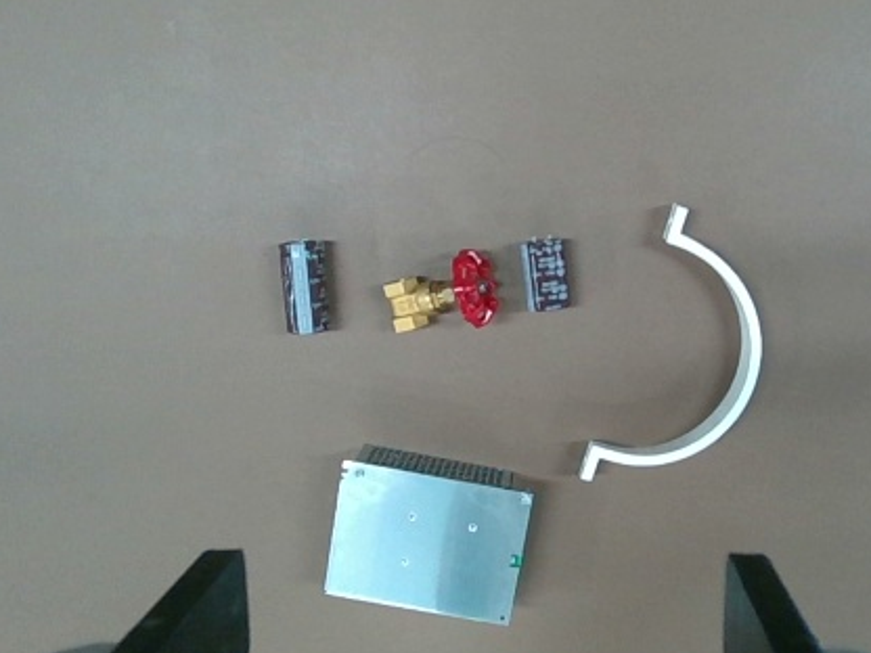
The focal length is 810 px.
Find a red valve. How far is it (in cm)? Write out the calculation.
Position in the image: (472, 266)
Edges: (471, 249), (479, 328)
Apparent size = √((479 - 471)² + (328 - 249)²) = 79 px
True size ≈ 5.2 cm
Distance from the camera = focal length · true size / apparent size = 810 · 5.2 / 79 = 53.3 cm
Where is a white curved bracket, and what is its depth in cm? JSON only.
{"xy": [689, 444], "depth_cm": 55.3}
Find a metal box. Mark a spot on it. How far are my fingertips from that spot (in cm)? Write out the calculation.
Where the fingertips would meet: at (485, 598), depth ≈ 16.4 cm
Metal box: at (430, 528), depth ≈ 54.6 cm
Ahead = object depth - fingertip depth = 54.6 - 16.4 = 38.2 cm
Right of the fingertips ≈ -6.1 cm
Down from the fingertips ≈ 9.7 cm
Straight-line distance = √(ahead² + right² + down²) = √(38.2² + (-6.1)² + 9.7²) = 39.9 cm
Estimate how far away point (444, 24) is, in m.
0.542
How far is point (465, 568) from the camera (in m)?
0.549
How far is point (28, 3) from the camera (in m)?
0.541
